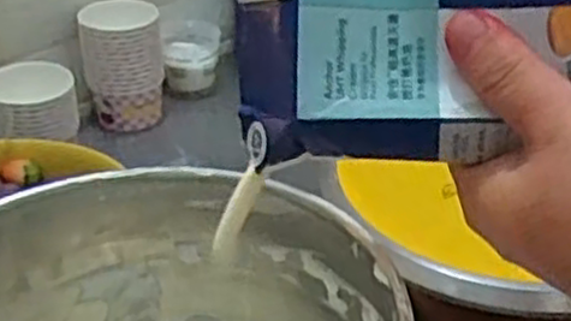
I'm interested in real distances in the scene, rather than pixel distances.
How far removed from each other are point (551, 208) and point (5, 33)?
721 mm

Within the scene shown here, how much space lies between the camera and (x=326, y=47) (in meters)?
0.307

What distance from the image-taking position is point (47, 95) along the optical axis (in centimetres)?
82.3

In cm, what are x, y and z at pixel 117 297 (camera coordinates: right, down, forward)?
(-8.9, 7.2, 46.3)

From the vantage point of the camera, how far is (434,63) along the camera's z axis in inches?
12.04

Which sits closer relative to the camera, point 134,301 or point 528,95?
point 528,95

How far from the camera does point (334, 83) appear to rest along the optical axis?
30.7cm

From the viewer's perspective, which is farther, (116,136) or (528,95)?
(116,136)

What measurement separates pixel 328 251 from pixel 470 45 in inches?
5.71

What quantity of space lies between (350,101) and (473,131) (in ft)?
0.146

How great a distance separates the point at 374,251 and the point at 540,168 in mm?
107

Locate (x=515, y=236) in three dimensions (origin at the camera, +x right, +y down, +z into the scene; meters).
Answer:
(0.078, 0.026, 0.291)

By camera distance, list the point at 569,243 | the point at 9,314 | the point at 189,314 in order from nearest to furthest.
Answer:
the point at 569,243 < the point at 9,314 < the point at 189,314

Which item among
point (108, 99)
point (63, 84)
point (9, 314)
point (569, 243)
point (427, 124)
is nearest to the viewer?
point (569, 243)

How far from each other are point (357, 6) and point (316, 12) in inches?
0.60

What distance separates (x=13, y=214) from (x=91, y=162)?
337 millimetres

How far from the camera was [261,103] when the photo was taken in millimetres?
328

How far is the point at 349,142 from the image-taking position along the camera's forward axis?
313 mm

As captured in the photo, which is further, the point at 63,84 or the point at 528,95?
the point at 63,84

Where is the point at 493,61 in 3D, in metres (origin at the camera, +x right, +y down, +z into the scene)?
(0.070, -0.033, 0.288)

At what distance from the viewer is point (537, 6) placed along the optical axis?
0.300 meters

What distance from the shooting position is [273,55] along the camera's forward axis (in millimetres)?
319

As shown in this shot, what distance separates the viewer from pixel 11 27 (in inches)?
34.75
